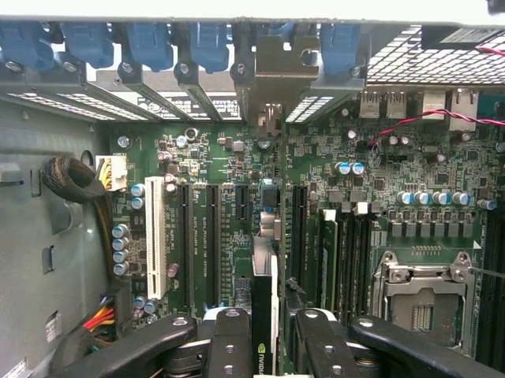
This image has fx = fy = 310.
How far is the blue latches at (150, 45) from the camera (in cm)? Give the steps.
Physical size ≈ 1.2 cm
Edges: (130, 49), (169, 42)
Size in pixels = sqrt((169 - 130)^2 + (49 - 42)^2) = 40 px
Depth = focal length * physical size / size in pixels = 310 * 1.2 / 40 = 9.3 cm
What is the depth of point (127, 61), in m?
0.108
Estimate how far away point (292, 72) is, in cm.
10.8
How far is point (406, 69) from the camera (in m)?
0.156
